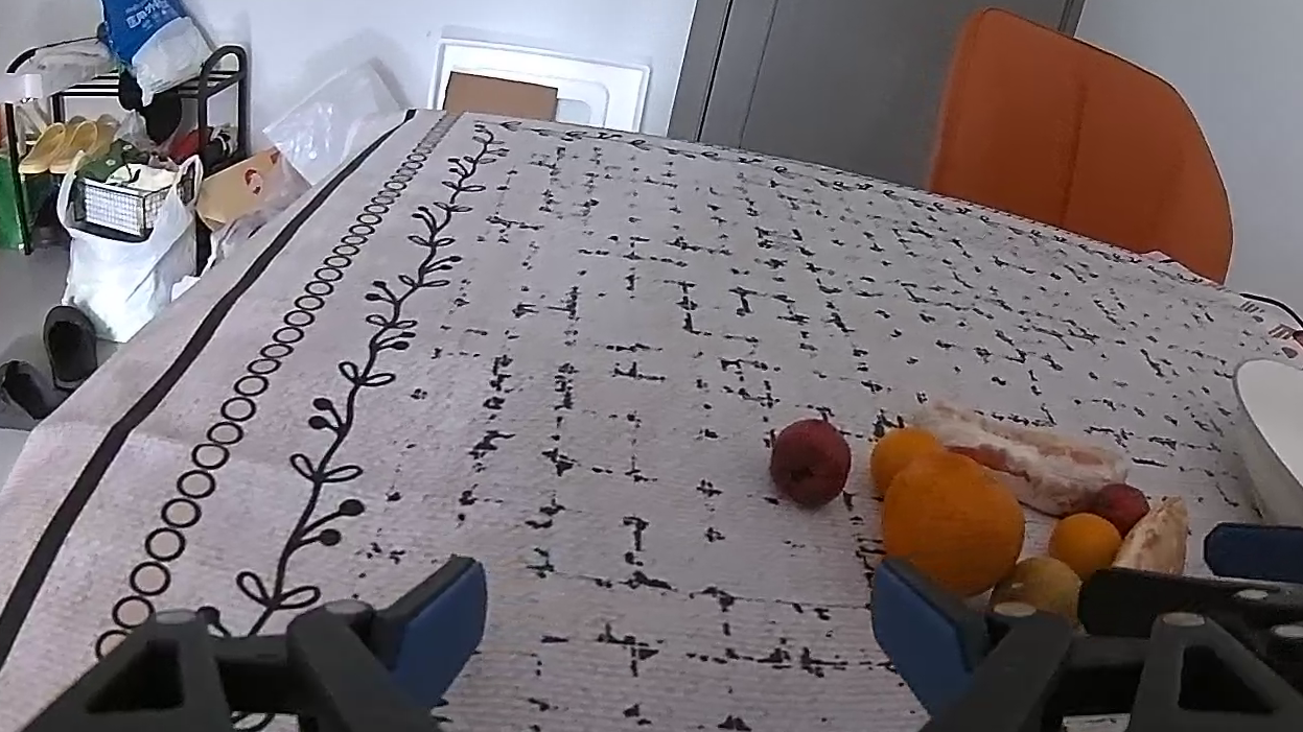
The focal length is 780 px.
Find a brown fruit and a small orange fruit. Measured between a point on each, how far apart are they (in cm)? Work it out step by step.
Brown fruit: at (809, 454), depth ≈ 21.8 cm
Small orange fruit: at (1088, 544), depth ≈ 20.9 cm
Difference across the image ≈ 9.1 cm
Depth difference = 21.8 - 20.9 = 0.9 cm
Distance = √(difference across the image² + depth difference²) = √(9.1² + 0.9²) = 9.1 cm
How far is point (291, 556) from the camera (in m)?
0.167
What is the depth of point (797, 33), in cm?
154.9
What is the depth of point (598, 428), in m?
0.229
